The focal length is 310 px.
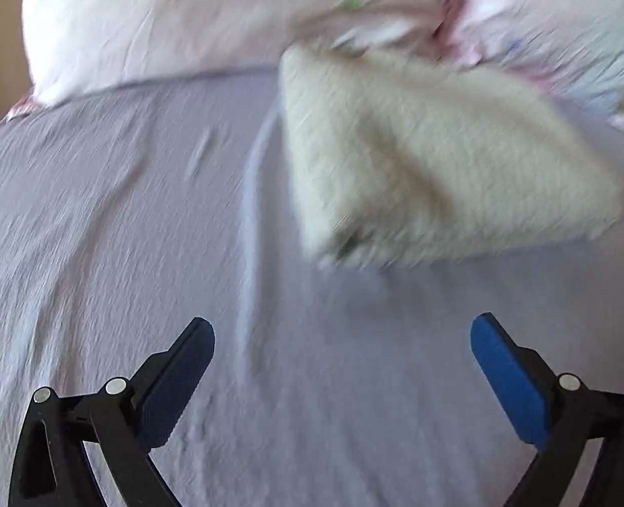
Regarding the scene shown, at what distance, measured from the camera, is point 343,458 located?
4.77 inches

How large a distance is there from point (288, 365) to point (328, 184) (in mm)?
89

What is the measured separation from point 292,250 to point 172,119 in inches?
7.03

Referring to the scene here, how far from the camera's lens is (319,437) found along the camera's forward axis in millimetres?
127

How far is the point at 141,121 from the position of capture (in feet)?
0.774

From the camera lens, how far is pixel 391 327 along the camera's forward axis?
0.159 m

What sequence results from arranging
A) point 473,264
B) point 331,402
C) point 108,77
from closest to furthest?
1. point 331,402
2. point 473,264
3. point 108,77

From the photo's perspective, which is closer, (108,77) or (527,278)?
(527,278)

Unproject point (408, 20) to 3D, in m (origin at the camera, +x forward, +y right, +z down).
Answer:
(0.263, 0.103, -0.263)

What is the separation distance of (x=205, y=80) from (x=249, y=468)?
0.339m

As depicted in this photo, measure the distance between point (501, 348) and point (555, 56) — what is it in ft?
1.573

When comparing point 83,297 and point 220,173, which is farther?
point 220,173

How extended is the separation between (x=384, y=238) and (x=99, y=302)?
6.63 inches

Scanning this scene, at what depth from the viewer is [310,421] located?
0.432 ft

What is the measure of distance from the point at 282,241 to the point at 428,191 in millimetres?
90

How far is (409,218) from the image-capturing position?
13.4 cm

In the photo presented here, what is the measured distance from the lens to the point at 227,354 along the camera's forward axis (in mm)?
147

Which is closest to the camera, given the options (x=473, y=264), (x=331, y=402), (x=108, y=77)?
(x=331, y=402)

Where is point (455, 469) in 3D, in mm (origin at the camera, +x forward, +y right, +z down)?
(115, 68, 112)

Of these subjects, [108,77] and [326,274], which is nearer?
[326,274]

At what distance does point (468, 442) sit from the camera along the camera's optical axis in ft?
0.402

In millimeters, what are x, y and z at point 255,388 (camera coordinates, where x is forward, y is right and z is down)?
(139, -28, 66)

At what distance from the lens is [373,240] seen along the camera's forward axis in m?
0.137
